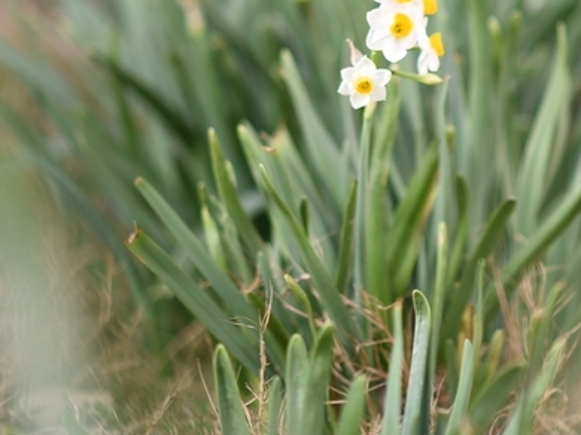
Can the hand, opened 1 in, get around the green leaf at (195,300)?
Yes.
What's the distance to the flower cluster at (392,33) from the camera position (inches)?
About 34.8 in.
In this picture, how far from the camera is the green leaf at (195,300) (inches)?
About 36.9 in.
